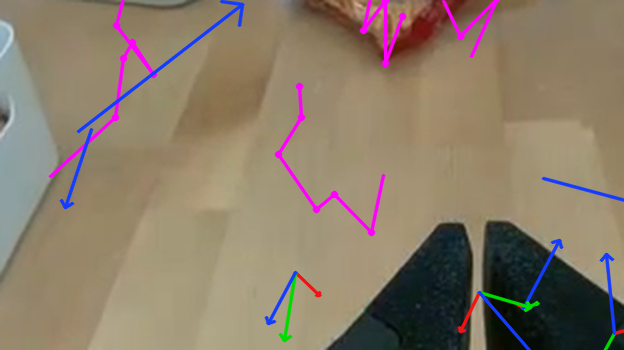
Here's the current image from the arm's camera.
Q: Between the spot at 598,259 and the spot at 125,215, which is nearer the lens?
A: The spot at 598,259.
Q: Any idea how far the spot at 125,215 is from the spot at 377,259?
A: 13.8cm.
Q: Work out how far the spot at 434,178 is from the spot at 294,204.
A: 7.4cm.
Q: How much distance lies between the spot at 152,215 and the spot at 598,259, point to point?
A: 22.4cm.
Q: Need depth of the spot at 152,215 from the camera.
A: 38.3cm.
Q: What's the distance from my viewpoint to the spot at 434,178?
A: 36.7cm.
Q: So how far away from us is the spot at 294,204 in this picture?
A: 37.0cm.
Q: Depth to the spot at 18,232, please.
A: 38.1cm.
